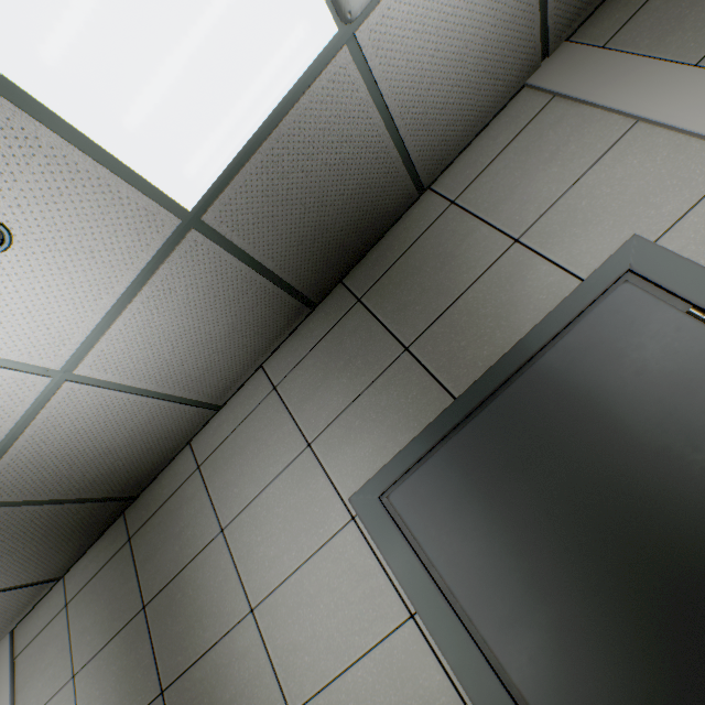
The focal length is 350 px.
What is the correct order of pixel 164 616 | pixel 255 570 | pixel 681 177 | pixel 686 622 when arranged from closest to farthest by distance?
pixel 686 622 → pixel 681 177 → pixel 255 570 → pixel 164 616

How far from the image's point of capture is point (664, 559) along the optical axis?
1247mm

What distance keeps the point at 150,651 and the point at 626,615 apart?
2.62 metres

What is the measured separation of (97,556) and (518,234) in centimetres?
372

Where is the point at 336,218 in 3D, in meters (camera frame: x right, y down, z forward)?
(-0.09, -0.76, 2.00)

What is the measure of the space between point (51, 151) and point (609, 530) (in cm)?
241

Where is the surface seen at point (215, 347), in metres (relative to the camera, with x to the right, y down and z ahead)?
(-0.83, -0.03, 2.13)

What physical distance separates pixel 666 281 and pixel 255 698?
110 inches

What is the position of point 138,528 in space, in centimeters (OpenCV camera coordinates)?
(-159, 130, 261)

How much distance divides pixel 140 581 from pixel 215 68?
302 cm

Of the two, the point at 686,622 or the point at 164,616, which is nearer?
the point at 686,622

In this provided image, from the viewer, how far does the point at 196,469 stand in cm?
250

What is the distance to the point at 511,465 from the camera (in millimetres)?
1560

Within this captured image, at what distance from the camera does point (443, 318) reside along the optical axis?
1939mm

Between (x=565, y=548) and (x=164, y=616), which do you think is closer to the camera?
(x=565, y=548)

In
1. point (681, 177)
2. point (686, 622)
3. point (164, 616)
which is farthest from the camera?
point (164, 616)

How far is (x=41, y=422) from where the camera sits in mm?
1825

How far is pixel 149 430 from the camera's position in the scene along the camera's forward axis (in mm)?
2285

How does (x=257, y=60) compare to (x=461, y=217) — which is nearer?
(x=257, y=60)

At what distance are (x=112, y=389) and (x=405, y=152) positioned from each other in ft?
6.86

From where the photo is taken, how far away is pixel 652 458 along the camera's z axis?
1342 mm

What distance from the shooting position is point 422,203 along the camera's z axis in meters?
2.24

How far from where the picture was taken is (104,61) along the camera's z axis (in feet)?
3.66
